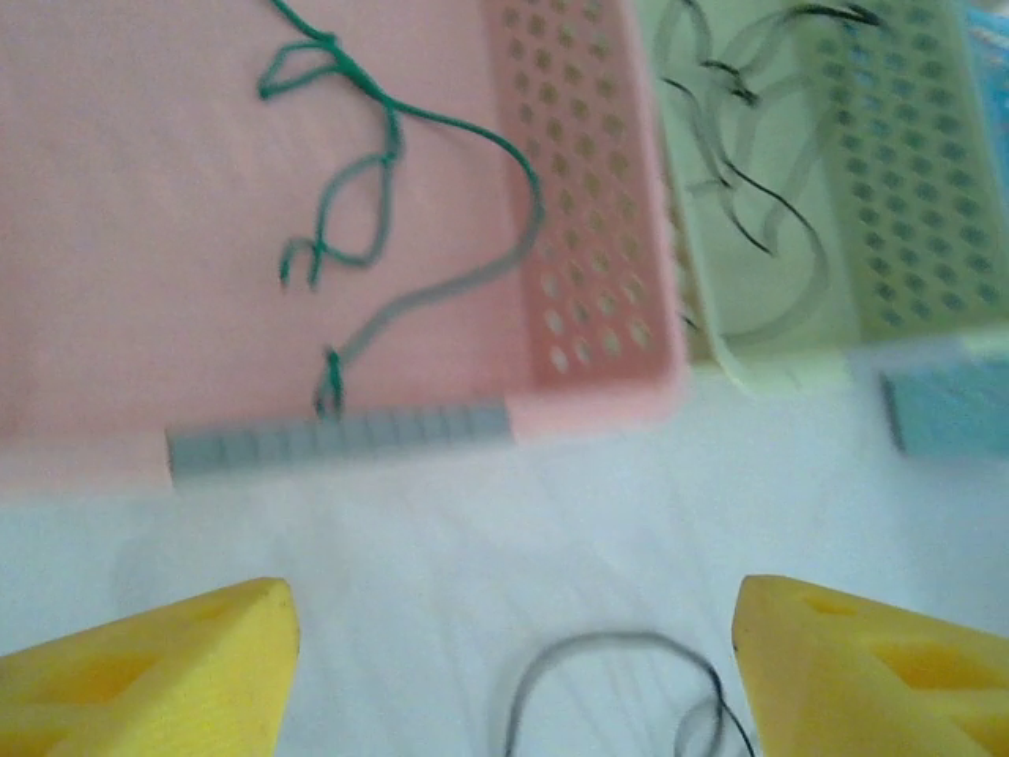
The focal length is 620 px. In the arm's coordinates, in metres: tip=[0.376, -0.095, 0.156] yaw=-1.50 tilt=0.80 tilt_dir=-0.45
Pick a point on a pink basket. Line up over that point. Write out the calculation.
Pink basket: pixel (155, 188)
Where the gripper would land: (332, 558)
Error right in the image ≈ -0.067 m
Error up in the image ≈ 0.122 m
Image right, in the arm's axes = (cos(yaw), sin(yaw)) = (cos(-1.50), sin(-1.50)) = (0.071, -0.997)
Image up, in the arm's axes = (-sin(yaw), cos(yaw)) = (0.997, 0.071)
Move = error right · image right + error up · image up = -0.067 · (0.071, -0.997) + 0.122 · (0.997, 0.071) = (0.117, 0.075) m
New position = tip + move = (0.376, -0.095) + (0.117, 0.075) = (0.493, -0.020) m
Distance to move = √(0.117² + 0.075²) = 0.139 m
Already lined up (within 0.02 m)? 0.139 ≥ 0.02, so no
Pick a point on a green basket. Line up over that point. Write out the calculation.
Green basket: pixel (902, 197)
Where the gripper would land: (332, 558)
Error right in the image ≈ 0.283 m
Error up in the image ≈ 0.179 m
Image right, in the arm's axes = (cos(yaw), sin(yaw)) = (cos(-1.50), sin(-1.50)) = (0.071, -0.997)
Image up, in the arm's axes = (-sin(yaw), cos(yaw)) = (0.997, 0.071)
Move = error right · image right + error up · image up = 0.283 · (0.071, -0.997) + 0.179 · (0.997, 0.071) = (0.199, -0.269) m
New position = tip + move = (0.376, -0.095) + (0.199, -0.269) = (0.575, -0.364) m
Distance to move = √(0.199² + (-0.269)²) = 0.335 m
Already lined up (within 0.02 m)? 0.335 ≥ 0.02, so no
